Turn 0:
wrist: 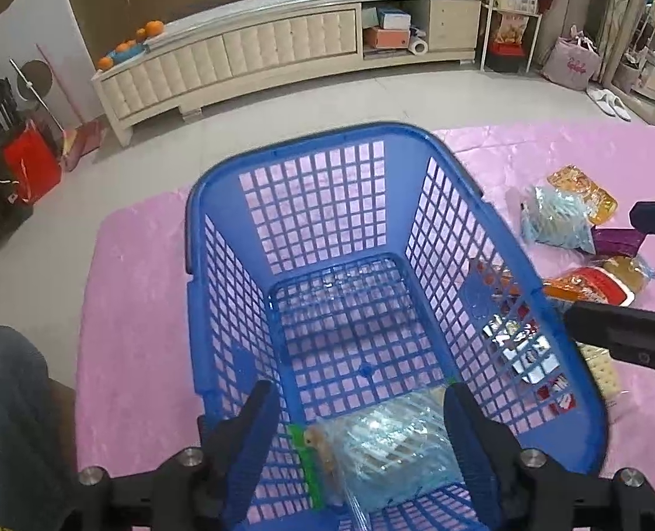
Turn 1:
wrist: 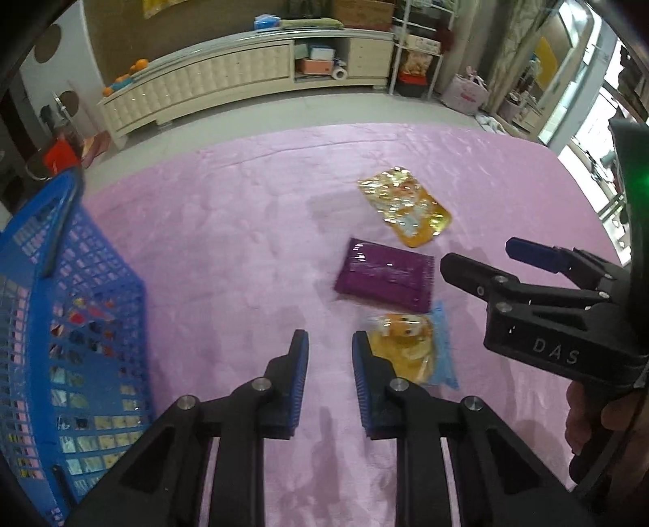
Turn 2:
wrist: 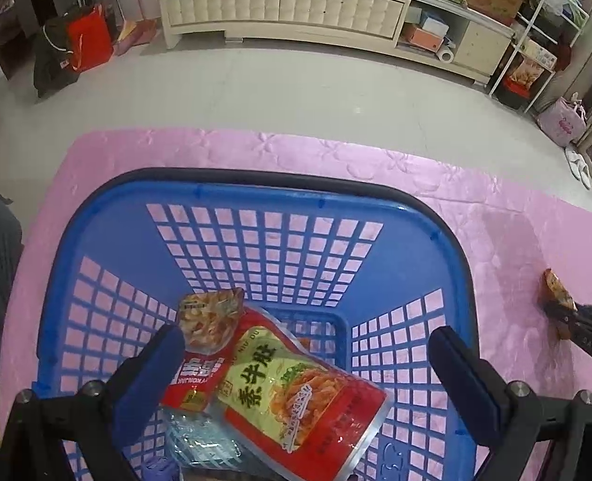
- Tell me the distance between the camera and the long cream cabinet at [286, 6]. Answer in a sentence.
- The camera is 96.5 cm from the long cream cabinet at [286, 6].
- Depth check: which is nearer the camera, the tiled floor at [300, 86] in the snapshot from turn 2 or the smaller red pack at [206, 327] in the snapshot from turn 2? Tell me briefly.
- The nearer one is the smaller red pack.
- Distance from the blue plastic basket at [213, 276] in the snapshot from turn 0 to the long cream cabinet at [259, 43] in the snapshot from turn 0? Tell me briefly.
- ~137.8 cm
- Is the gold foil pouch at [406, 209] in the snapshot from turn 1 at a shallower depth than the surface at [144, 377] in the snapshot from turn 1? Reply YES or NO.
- NO
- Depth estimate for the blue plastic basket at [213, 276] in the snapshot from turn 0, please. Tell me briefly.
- It's about 20.9 cm away.
